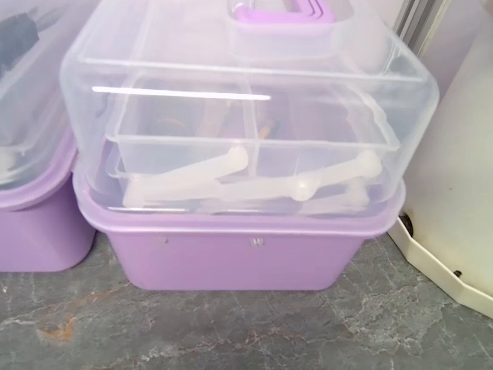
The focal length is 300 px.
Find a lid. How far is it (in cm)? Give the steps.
Location: (248, 96)
Endpoints: (61, 85), (437, 90)
Size in the image = √((437 − 61)² + (90 − 85)²) = 376 px
Actual size ≈ 14.4 cm
Distance from the camera = focal length × actual size ÷ size in the image = 300 × 14.4 ÷ 376 = 11.5 cm
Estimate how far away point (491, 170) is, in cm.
17.1
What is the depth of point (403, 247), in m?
0.225
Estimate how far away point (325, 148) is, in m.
0.131
